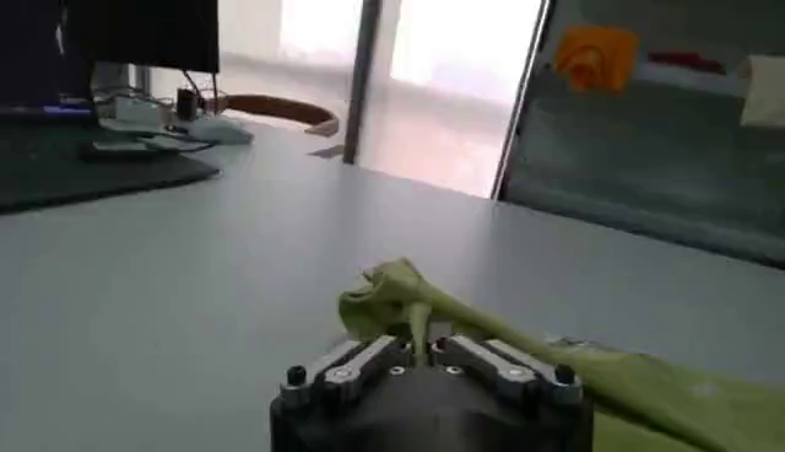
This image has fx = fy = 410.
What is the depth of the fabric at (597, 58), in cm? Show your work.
Physical size ≈ 18.5 cm
Edge pixels: (556, 58), (634, 58)
Size in the image = 634 − 556 = 78 px
Distance from the camera = focal length × physical size ÷ size in the image = 410 × 18.5 ÷ 78 = 97.2 cm
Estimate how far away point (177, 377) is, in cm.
19.7
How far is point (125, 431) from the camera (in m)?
0.166
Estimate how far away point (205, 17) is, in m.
0.887
